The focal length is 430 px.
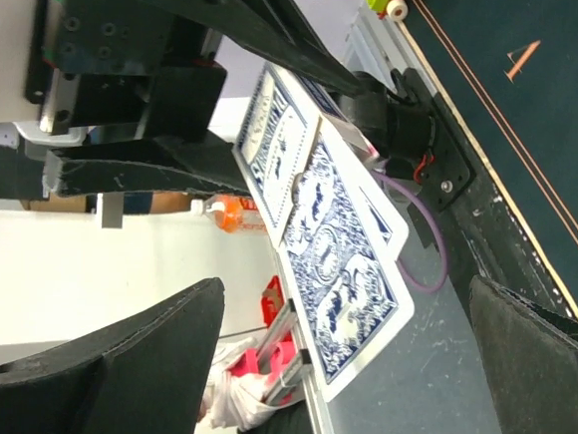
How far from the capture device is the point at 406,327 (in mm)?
548

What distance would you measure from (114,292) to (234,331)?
737 millimetres

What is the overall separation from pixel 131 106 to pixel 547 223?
0.35 metres

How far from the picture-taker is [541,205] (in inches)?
14.66

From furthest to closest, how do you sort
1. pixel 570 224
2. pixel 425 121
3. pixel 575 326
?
pixel 425 121 → pixel 570 224 → pixel 575 326

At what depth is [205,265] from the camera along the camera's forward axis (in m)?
2.96

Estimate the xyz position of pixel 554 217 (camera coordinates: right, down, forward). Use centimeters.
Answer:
(23.8, 0.0, 36.0)

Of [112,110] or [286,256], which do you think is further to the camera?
[112,110]

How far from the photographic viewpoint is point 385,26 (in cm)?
63.0

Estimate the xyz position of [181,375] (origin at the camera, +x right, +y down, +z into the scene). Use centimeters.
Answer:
(-2.7, 4.1, 11.5)

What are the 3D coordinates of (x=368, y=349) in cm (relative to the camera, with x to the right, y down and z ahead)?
(2.4, 4.1, 13.0)

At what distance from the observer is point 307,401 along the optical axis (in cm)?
81.9

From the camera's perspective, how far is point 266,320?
278.8 centimetres

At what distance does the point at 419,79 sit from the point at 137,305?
2.47 m

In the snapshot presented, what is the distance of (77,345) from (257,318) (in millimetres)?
2797

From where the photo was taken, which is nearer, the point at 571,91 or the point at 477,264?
the point at 571,91

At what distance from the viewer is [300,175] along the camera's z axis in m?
0.17

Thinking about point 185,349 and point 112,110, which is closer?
point 185,349

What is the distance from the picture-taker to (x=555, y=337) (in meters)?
0.08

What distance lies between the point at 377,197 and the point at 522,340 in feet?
0.18

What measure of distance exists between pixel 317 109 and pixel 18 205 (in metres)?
3.19

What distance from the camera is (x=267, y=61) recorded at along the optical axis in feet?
0.72

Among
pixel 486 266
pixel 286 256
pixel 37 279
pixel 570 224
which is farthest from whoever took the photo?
pixel 37 279
